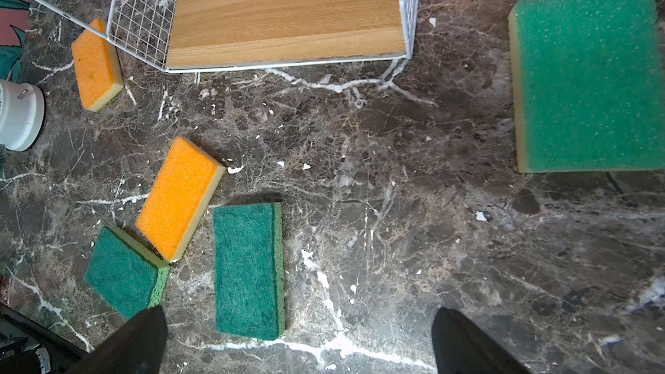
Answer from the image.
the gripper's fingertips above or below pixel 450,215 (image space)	below
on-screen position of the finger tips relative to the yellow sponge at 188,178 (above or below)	below
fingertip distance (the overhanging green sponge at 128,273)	32.2 centimeters
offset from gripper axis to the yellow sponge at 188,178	left: 12.3 centimeters, then down: 6.6 centimeters
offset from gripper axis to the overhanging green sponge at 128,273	left: 20.5 centimeters, then down: 17.1 centimeters
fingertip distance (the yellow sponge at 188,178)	25.2 centimeters
